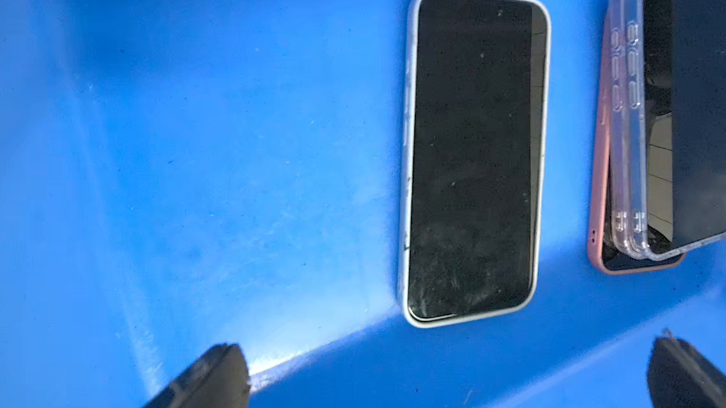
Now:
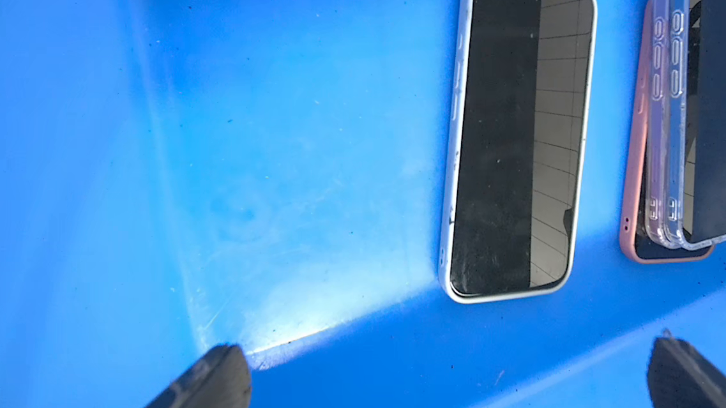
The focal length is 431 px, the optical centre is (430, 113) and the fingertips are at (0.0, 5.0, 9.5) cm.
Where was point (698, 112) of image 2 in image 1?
[667, 117]
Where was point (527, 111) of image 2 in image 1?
[481, 133]
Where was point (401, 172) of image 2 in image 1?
[353, 200]
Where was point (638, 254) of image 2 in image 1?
[606, 266]
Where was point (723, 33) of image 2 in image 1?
[682, 40]
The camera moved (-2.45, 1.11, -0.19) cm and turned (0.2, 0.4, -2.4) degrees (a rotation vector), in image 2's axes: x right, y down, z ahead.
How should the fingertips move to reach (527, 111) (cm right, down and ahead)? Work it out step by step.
Match in image 1: (481, 133)
Lens distortion: small
Corrected for the turn = (481, 133) rotated by (-0.2, -0.4, 2.4) degrees = (477, 137)
Disparity in x = 477 − 527 = -50 px
Pixels from centre = 477 − 430 = 47 px
Depth = (focal length × move right − pixels from centre × move ahead) ÷ disparity = (431 × (-2.45) − 47 × (-0.19)) ÷ (-50) = (-1055.95 − (-8.93)) ÷ (-50) = -1047.02 ÷ (-50) = 20.9 cm
Right of the camera = (x − centre x) × depth ÷ focal length = (527 − 430) × 20.9 ÷ 431 = 4.7 cm
Down from the camera = (y − centre y) × depth ÷ focal length = (111 − 113) × 20.9 ÷ 431 = -0.1 cm
From the fingertips = (right, down, depth) − fingertips = (4.7, -0.1, 20.9) − (0.0, 5.0, 9.5) = (4.7, -5.1, 11.4) cm
Is that point where the fingertips would close? no
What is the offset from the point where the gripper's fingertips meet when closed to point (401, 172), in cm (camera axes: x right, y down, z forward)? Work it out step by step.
Match in image 1: (353, 200)
Lens distortion: small
Corrected for the turn = (353, 200) rotated by (-0.2, -0.4, 2.4) degrees = (346, 198)
Disparity in x = 346 − 401 = -55 px
Pixels from centre = 346 − 430 = -84 px
Depth = (focal length × move right − pixels from centre × move ahead) ÷ disparity = (431 × (-2.45) − (-84) × (-0.19)) ÷ (-55) = (-1055.95 − 15.96) ÷ (-55) = -1071.91 ÷ (-55) = 19.5 cm
Right of the camera ≈ -1.3 cm
Down from the camera ≈ 2.5 cm
From the fingertips = (right, down, depth) − fingertips = (-1.3, 2.5, 19.5) − (0.0, 5.0, 9.5) = (-1.3, -2.5, 10.0) cm
Is that point where the fingertips would close? no
